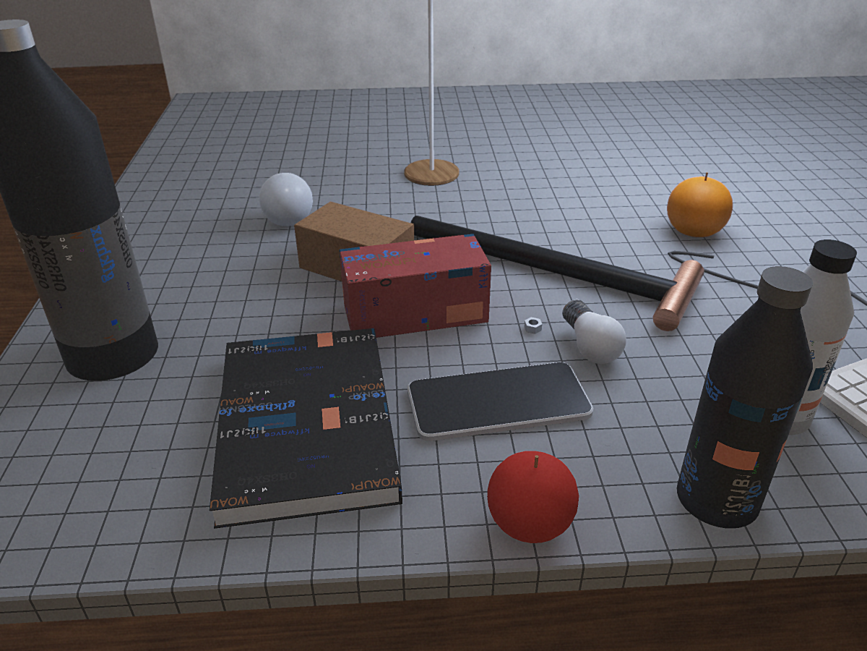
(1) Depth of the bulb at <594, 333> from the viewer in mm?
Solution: 696
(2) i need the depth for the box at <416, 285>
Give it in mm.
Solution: 733
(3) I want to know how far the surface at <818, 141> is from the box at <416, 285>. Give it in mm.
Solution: 808
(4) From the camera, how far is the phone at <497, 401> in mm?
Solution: 667
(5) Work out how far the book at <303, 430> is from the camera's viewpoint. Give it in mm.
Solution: 620
